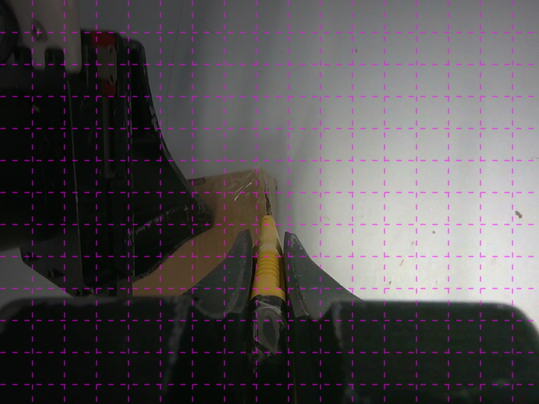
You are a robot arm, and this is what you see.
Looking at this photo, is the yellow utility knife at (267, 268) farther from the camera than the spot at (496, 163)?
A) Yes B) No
B) No
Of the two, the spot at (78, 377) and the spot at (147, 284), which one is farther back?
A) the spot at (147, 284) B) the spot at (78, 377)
A) the spot at (147, 284)
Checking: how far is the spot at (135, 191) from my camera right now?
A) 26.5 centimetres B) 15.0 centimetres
B) 15.0 centimetres
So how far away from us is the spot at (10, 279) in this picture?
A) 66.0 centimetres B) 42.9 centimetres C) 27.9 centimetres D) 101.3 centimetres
C) 27.9 centimetres
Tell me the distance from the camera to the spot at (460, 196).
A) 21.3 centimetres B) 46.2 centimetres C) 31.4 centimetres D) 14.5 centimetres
A) 21.3 centimetres
